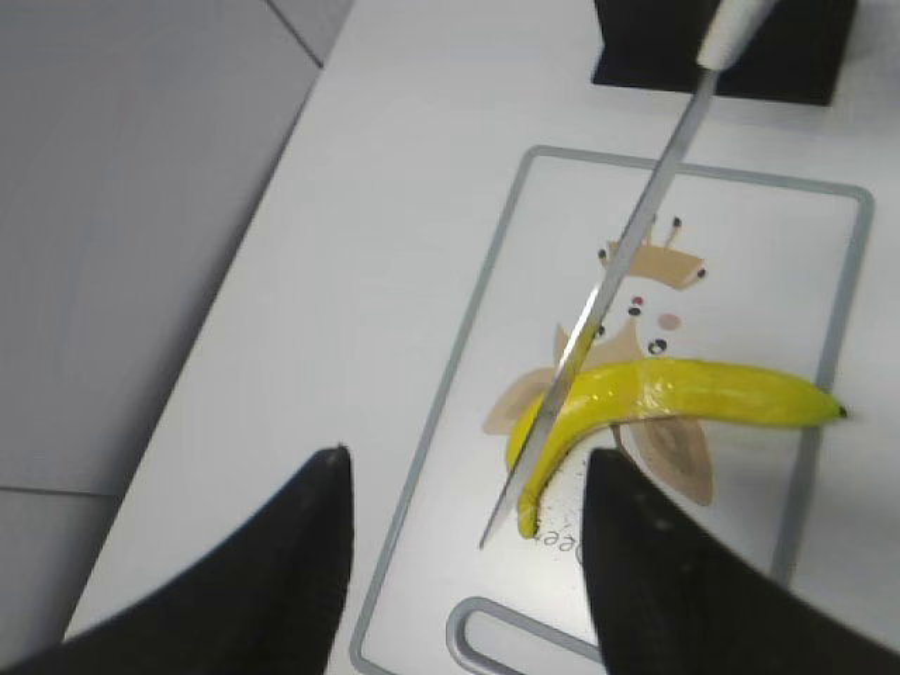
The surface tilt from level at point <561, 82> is 0°.
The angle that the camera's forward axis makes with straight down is 24°.
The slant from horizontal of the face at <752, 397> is 31°.
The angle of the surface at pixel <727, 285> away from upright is 89°.
